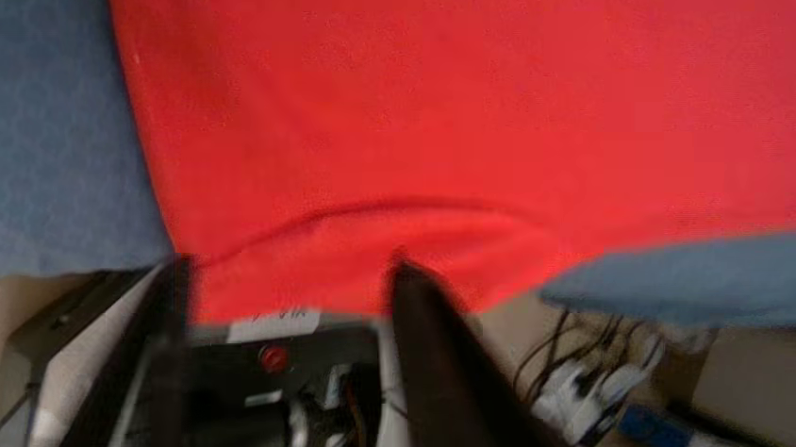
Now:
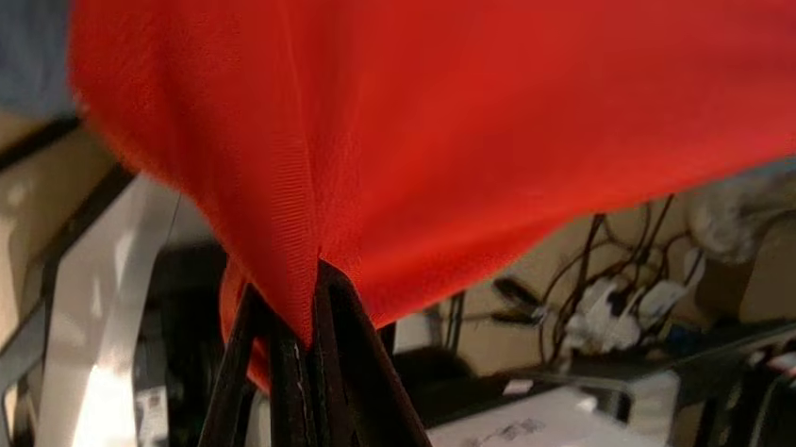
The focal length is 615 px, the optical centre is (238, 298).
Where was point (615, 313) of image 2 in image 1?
[579, 395]
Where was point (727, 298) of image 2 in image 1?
[681, 384]
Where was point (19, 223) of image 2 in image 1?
[0, 293]
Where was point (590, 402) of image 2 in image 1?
out of view
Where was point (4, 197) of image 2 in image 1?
out of view
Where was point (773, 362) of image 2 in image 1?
out of view
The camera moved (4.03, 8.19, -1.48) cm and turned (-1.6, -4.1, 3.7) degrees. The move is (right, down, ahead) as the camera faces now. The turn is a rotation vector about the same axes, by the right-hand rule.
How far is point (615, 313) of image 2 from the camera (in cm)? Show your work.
Same point in image 1: (579, 395)
Lens distortion: small
Without the rotation = (579, 395) rotated by (1.6, 4.1, -3.7) degrees = (643, 357)
Shift in y = 357 - 313 = 44 px
Pixels from centre = 357 - 298 = 59 px
Depth = (focal length · move down - pixels from centre · move ahead) / shift = (615 · 8.19 - 59 · (-1.48)) / 44 = (5036.85 - (-87.32)) / 44 = 5124.17 / 44 = 116.5 cm
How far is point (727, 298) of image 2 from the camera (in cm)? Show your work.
Same point in image 1: (681, 384)
Lens distortion: too large to triangulate
Estimated depth ≈ 121.4 cm
